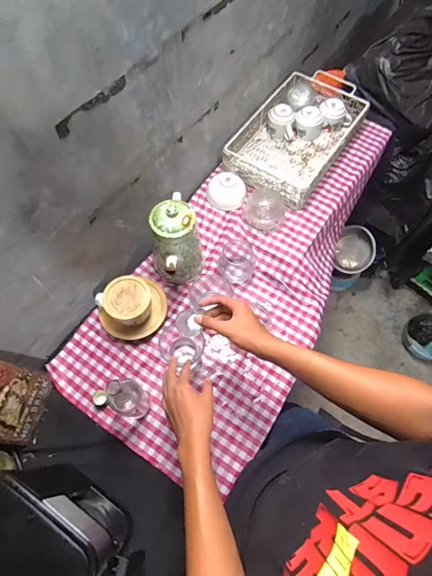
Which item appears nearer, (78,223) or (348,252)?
(78,223)

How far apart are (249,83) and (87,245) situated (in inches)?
24.49

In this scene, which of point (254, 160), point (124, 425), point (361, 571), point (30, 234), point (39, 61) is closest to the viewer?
point (361, 571)

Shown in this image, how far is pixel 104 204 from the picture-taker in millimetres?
677

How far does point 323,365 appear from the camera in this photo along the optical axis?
47.2cm

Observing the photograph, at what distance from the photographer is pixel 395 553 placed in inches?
8.43

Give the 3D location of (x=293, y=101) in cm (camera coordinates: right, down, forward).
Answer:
(23.7, -56.6, 103.3)

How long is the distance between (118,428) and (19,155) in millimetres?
540

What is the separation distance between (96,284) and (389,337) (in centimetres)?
137.1

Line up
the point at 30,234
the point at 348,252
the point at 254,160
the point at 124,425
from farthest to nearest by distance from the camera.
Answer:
the point at 348,252 → the point at 254,160 → the point at 124,425 → the point at 30,234

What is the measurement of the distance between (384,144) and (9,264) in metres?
1.070

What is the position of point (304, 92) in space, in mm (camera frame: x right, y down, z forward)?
(264, -585, 1017)

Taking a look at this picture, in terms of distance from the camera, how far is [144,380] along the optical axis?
0.762 metres

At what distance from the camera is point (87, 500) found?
603 mm

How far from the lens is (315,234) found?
0.900 metres

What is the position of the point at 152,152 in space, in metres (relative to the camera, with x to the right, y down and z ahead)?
(-0.135, -0.286, 0.717)

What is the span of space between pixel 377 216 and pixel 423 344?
1.985 feet

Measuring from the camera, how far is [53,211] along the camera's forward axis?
22.53 inches

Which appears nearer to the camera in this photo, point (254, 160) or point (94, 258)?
point (94, 258)

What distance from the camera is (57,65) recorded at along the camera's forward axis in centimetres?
44.7

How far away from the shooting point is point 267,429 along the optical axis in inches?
28.33

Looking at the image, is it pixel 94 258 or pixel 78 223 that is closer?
pixel 78 223

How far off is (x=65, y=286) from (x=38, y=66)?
409 millimetres
